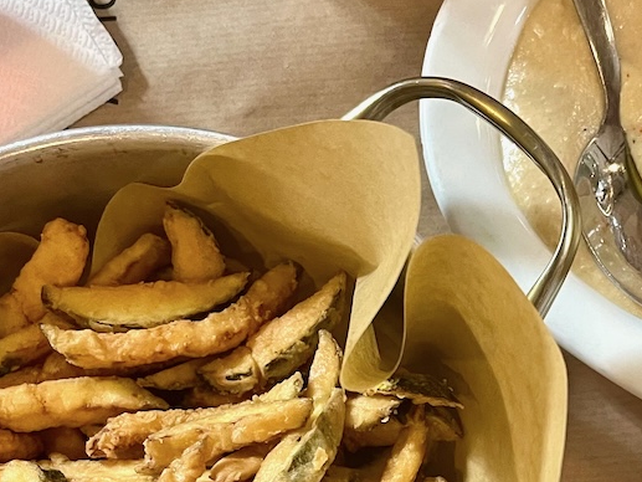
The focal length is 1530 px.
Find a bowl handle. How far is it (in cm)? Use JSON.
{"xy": [509, 133], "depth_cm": 40.0}
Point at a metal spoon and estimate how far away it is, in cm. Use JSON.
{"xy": [611, 157], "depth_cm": 48.1}
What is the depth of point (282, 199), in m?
0.411
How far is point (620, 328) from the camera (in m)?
0.456
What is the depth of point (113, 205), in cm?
41.1
